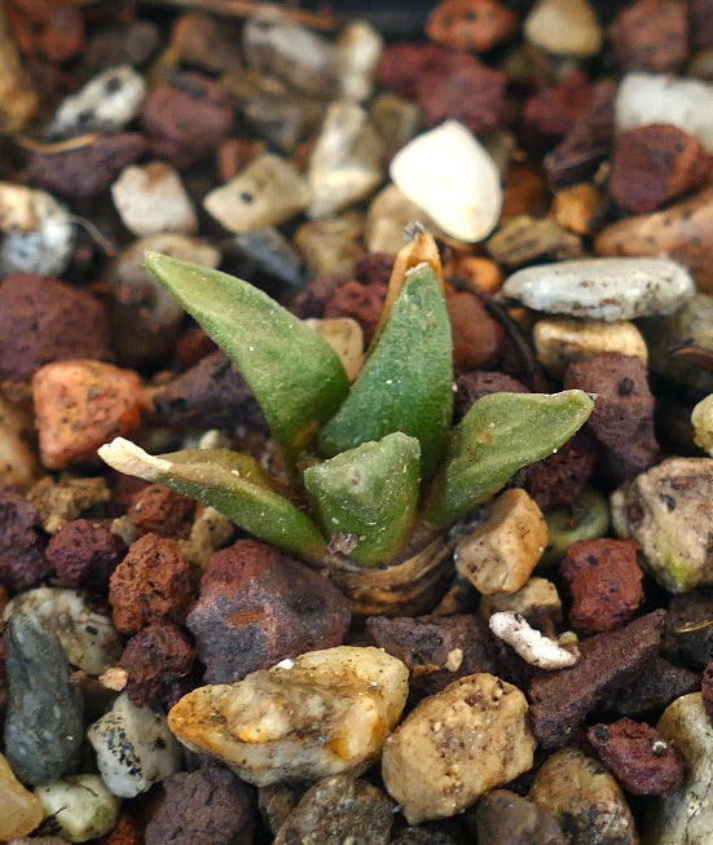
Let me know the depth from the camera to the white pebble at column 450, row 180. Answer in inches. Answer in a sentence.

The white pebble at column 450, row 180 lies at roughly 4.2in from the camera.

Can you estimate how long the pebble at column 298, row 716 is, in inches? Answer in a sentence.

End to end, the pebble at column 298, row 716 spans about 0.5in.

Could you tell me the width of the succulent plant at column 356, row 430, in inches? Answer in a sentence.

Measured across, the succulent plant at column 356, row 430 comes to 1.0in.

